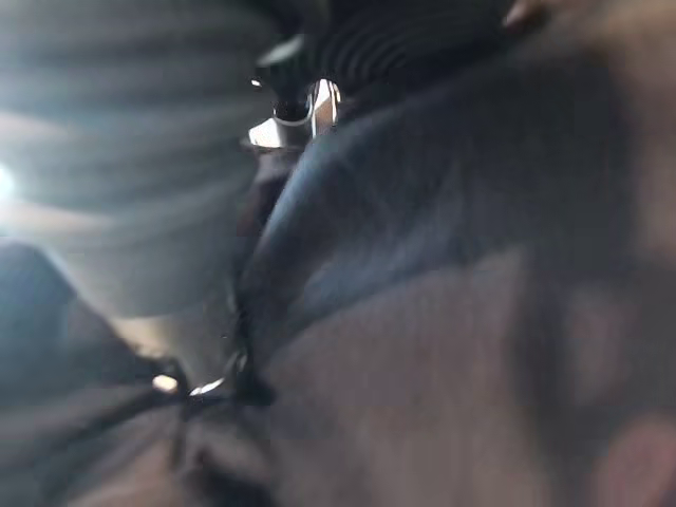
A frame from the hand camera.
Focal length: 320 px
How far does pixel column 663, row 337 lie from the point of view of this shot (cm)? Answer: 7.2 centimeters
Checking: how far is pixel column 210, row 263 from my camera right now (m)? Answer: 0.084 meters
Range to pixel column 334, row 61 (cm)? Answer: 8.1 centimeters
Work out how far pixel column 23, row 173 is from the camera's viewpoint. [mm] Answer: 49 millimeters
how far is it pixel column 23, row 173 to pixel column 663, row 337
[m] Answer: 0.130 meters
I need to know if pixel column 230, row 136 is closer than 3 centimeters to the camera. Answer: no
